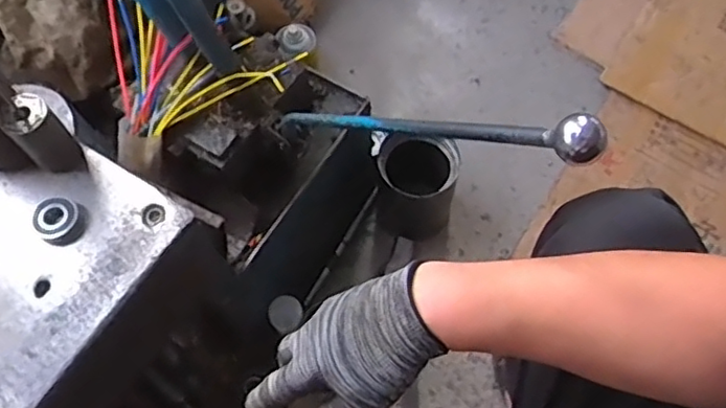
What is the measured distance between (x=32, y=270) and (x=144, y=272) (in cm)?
9.1

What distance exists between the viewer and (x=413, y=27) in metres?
1.255

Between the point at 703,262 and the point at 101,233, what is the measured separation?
484 mm

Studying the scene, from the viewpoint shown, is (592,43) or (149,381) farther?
(592,43)

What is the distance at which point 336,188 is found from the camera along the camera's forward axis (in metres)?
0.983

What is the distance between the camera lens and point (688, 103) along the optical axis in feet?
3.521

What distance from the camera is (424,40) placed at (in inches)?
47.02

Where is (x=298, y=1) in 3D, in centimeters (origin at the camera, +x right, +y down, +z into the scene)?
(-11.5, -36.5, 114.8)

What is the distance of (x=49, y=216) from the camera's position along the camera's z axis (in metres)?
0.566

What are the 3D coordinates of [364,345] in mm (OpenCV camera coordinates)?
(2, 96, 440)

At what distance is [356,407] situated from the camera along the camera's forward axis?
45.1 cm

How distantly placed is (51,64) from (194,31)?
0.215m

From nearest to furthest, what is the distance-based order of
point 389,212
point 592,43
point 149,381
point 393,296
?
point 393,296
point 149,381
point 389,212
point 592,43

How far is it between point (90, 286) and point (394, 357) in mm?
278

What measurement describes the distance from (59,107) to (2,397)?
0.851ft

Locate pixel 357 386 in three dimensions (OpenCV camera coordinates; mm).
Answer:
(-3, 125, 444)

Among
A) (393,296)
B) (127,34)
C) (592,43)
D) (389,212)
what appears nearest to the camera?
(393,296)

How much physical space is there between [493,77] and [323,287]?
0.491 meters

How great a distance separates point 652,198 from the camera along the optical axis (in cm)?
52.0

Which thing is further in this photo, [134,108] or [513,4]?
[513,4]

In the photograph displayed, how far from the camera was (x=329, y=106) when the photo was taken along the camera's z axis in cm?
83.9

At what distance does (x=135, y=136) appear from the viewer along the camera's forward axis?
689 mm

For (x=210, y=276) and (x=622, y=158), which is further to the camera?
(x=622, y=158)
